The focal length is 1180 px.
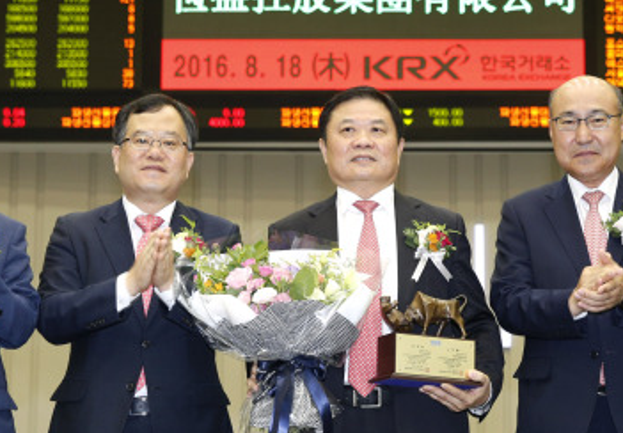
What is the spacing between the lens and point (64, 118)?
4.90 metres

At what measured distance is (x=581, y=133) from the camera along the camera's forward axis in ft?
9.34

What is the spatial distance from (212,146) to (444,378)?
8.44 ft

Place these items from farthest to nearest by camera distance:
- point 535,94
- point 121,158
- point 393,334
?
point 535,94 > point 121,158 > point 393,334

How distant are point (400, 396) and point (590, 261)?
1.93 feet

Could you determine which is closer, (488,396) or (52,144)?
(488,396)

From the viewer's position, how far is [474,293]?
2.83 m

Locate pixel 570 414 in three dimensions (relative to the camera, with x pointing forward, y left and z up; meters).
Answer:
(2.67, -0.59, -0.45)

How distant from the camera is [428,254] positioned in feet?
8.90

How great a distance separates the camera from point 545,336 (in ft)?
9.02

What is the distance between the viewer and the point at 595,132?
2.85 m

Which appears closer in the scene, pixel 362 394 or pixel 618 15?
pixel 362 394

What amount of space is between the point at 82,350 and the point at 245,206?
9.13ft

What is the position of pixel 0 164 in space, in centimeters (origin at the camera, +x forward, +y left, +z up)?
(566, 146, 25)

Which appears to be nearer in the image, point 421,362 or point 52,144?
point 421,362

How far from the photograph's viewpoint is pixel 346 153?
284 cm

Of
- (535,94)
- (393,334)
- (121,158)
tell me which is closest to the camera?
(393,334)

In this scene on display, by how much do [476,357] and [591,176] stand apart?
54 cm

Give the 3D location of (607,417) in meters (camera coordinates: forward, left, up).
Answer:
(2.67, -0.68, -0.46)

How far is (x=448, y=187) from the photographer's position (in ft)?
18.1

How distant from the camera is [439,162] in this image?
18.1 ft

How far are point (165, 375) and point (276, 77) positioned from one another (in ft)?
7.53

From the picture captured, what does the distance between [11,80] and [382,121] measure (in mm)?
2520
